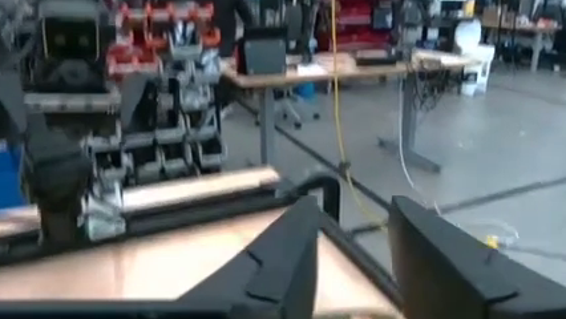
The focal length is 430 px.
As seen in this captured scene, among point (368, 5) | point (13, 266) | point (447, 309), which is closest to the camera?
point (447, 309)

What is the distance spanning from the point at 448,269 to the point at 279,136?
3.799m

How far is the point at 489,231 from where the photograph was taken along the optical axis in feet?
7.521

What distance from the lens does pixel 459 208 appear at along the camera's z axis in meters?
2.554

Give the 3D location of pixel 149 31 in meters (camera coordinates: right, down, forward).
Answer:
(-0.667, -0.646, 2.160)

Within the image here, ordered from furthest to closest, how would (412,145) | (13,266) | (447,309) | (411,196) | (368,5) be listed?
(368,5), (412,145), (411,196), (13,266), (447,309)

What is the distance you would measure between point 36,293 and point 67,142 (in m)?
0.197

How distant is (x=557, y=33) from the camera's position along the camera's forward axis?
18.294 feet

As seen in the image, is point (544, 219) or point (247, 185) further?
point (544, 219)

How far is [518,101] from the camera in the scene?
15.927 feet

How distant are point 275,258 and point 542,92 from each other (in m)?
6.130

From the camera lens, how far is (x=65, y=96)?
1.276ft

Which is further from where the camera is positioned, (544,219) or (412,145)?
(412,145)

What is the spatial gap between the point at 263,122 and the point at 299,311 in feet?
8.964

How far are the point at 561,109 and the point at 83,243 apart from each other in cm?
511.9

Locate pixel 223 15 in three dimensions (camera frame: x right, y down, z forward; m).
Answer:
(-0.321, -0.794, 2.339)

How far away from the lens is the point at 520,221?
2.385 metres

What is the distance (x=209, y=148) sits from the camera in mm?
2432

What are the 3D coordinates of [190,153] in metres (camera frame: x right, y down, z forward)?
(-0.498, -0.035, 2.369)

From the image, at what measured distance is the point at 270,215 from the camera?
73.4cm

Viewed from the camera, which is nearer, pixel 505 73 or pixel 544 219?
pixel 544 219

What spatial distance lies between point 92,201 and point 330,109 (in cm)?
405.2

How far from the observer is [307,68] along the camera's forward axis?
257.3 centimetres
